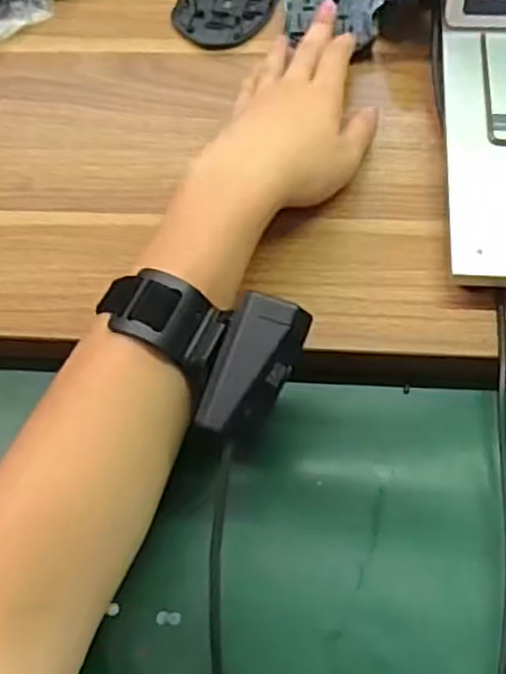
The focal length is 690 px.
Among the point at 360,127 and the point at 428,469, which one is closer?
the point at 428,469

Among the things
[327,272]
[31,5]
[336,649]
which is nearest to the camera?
[336,649]

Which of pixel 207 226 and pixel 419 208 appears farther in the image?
pixel 419 208

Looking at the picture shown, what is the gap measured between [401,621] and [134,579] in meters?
0.13

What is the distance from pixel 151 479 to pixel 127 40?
363 millimetres

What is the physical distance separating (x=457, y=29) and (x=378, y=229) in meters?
0.16

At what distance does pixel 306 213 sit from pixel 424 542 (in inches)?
8.07

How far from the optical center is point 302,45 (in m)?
0.47

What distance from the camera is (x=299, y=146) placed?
382 millimetres

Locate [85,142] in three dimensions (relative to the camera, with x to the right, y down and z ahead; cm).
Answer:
(-11.4, -13.3, 47.9)

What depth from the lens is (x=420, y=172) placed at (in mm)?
439

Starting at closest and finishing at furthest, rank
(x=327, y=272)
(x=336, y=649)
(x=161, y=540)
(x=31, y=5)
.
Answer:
(x=336, y=649)
(x=161, y=540)
(x=327, y=272)
(x=31, y=5)

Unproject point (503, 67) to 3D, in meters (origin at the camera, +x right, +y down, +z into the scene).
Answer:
(0.164, -0.176, 0.442)

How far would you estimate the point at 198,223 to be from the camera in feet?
1.14

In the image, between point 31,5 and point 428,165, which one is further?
point 31,5

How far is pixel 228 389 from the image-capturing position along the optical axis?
1.050 ft

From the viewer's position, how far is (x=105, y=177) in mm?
461

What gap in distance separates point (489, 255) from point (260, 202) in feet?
0.42

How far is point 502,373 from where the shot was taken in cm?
35.6

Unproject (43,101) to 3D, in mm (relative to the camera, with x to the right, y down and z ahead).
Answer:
(-151, -170, 507)

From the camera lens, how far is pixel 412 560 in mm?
342

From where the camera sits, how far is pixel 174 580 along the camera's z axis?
35.4 centimetres

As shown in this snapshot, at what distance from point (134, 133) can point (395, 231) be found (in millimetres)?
196
